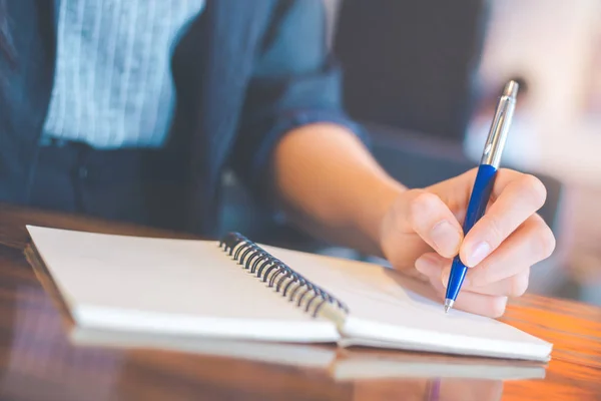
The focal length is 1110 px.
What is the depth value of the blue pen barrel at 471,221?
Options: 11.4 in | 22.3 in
22.3 in

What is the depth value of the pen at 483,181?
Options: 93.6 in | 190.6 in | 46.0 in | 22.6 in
22.6 in

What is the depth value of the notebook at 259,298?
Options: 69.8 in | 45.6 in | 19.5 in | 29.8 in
19.5 in

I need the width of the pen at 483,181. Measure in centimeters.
0.9 cm.

